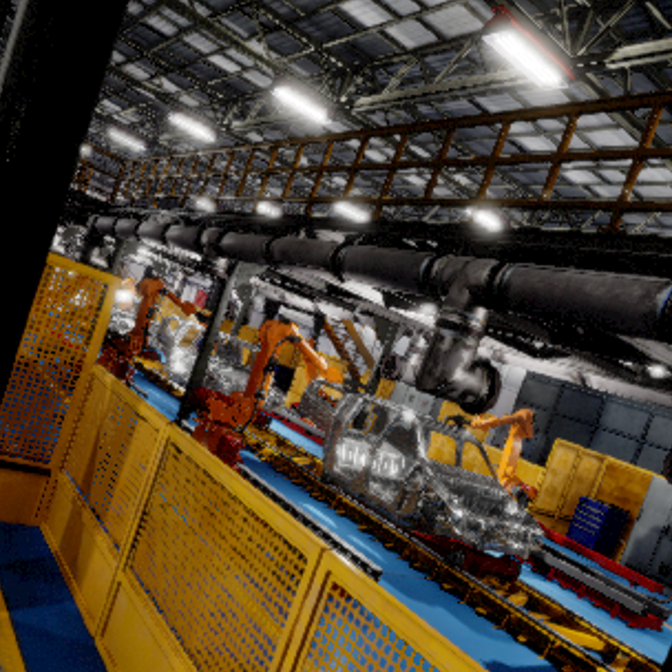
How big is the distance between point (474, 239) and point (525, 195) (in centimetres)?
1606

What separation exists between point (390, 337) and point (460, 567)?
7.45 meters

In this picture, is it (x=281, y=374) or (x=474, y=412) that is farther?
(x=281, y=374)

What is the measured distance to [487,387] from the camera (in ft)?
24.2

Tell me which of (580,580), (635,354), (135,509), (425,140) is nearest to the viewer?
(135,509)

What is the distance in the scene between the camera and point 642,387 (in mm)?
10344

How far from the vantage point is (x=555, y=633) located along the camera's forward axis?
23.4 feet

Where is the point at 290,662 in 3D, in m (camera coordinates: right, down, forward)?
(-0.18, 1.34, 2.75)

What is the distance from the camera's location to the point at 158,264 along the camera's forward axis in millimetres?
28938

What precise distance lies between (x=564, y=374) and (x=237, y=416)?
5.51m

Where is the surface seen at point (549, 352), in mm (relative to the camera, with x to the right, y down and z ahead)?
(3649, 342, 11834)

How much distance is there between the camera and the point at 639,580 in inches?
416

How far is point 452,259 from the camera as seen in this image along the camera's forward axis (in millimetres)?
7498

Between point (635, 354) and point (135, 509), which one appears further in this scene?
point (635, 354)

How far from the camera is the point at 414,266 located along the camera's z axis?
7.93 meters

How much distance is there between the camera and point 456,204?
858 cm

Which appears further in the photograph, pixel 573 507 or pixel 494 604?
pixel 573 507

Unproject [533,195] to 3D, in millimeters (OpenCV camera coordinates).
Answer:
(6250, -4210, 22475)

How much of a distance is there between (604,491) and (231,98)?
691 inches

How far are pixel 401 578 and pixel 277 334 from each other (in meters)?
3.78

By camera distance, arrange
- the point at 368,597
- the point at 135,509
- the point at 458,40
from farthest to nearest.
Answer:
the point at 458,40 > the point at 135,509 > the point at 368,597

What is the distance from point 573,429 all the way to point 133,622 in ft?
77.2

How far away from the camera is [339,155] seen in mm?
27066
